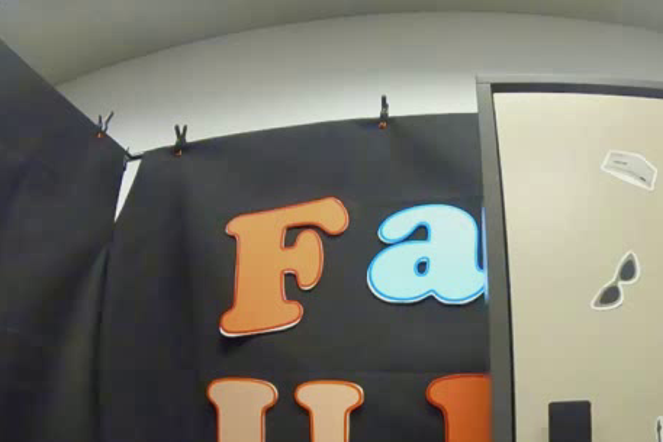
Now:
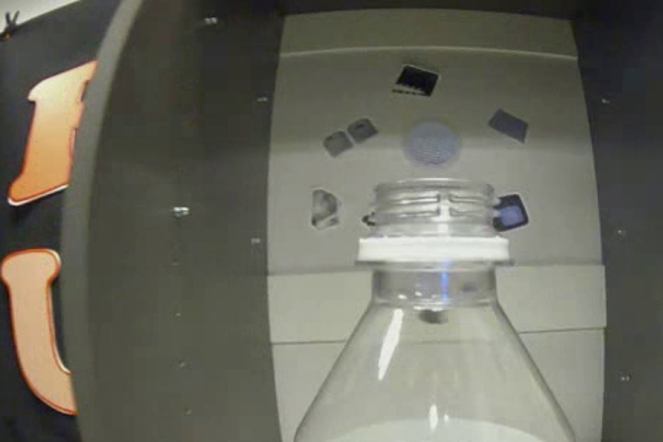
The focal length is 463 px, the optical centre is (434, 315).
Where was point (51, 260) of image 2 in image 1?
[268, 391]
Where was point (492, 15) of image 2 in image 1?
hidden
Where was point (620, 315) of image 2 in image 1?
out of view
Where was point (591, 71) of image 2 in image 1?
out of view
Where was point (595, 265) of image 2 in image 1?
out of view
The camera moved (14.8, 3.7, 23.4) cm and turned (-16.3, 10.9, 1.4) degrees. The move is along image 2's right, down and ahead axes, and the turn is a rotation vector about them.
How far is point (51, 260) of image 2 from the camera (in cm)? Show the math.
Match in image 1: (268, 391)
Lens distortion: too large to triangulate
Depth ≈ 55.6 cm
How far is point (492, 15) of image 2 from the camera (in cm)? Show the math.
Match in image 1: hidden, so can't triangulate
Depth ≈ 48.9 cm
